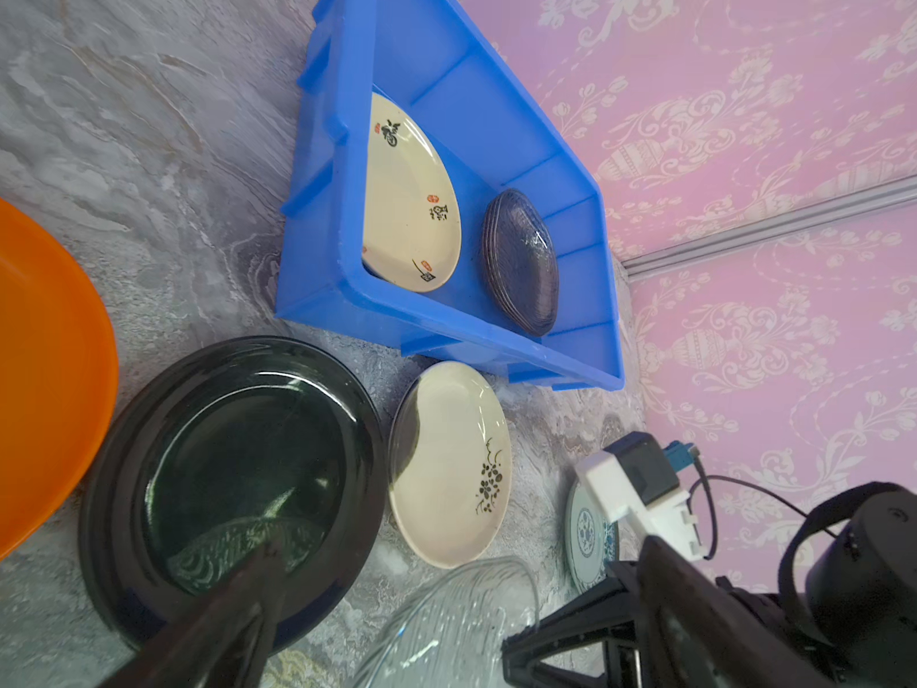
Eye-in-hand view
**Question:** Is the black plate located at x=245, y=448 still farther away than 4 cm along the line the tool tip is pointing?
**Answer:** yes

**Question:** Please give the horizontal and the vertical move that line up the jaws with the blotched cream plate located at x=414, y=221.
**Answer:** left 4.1 cm, up 2.1 cm

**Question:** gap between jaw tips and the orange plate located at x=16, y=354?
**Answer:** around 18.7 cm

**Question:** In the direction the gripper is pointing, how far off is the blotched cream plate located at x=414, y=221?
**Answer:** around 28.3 cm

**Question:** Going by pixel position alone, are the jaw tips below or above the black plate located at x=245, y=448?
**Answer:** below

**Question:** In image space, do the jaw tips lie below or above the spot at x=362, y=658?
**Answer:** above

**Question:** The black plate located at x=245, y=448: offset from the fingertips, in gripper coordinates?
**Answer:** left 11.5 cm, down 5.4 cm, forward 9.7 cm

